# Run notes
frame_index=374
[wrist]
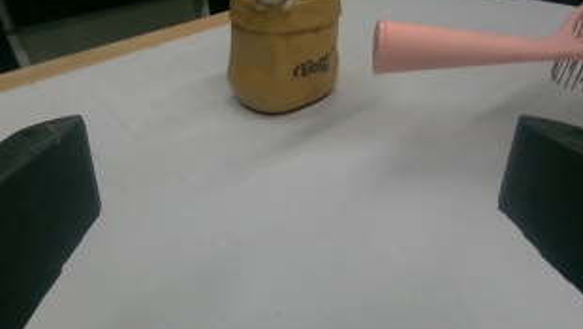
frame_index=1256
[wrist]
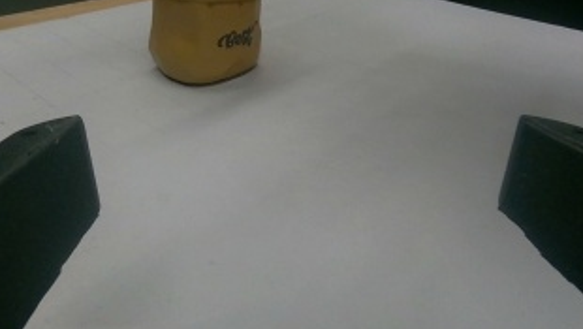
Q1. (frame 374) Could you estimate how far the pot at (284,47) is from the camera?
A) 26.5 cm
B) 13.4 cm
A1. A

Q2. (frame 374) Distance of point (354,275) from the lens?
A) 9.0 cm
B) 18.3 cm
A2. B

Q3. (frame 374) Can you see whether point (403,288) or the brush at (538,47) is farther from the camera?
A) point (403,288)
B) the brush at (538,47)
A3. B

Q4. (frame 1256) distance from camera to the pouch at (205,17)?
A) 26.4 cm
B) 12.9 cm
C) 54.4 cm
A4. A

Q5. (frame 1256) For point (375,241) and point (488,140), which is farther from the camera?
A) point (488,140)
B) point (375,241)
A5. A

